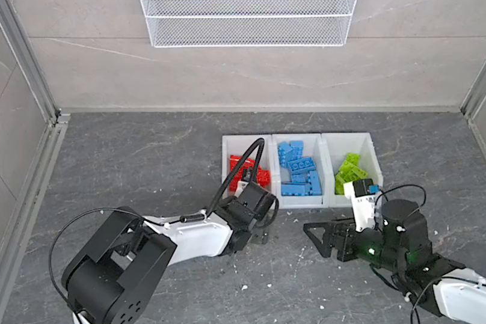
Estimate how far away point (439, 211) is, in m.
1.030
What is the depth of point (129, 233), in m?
0.569
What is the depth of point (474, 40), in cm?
109.6
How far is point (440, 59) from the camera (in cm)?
114.7
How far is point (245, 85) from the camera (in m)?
1.198
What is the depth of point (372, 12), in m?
1.038
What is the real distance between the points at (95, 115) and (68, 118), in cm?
7.9
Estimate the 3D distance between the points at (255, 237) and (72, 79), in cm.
67.1
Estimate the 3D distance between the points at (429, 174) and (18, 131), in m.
1.047
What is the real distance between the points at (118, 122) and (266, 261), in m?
0.570
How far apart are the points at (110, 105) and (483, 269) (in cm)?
102.5
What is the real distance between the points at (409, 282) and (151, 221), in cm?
40.0
